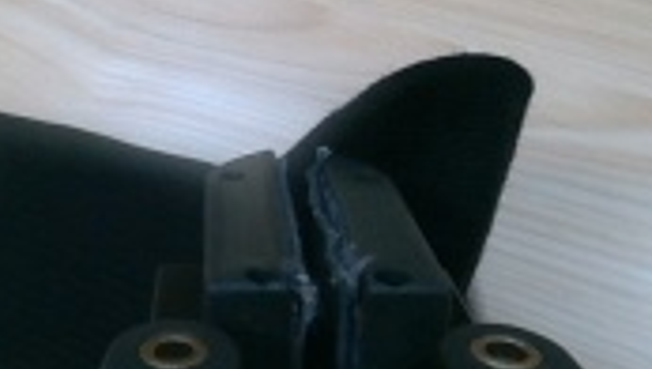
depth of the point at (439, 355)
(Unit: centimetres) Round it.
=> 8
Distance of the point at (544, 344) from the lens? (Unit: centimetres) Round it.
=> 8
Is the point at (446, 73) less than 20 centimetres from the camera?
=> Yep
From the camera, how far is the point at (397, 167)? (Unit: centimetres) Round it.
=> 10
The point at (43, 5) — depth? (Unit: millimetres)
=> 242
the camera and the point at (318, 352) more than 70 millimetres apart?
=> Yep
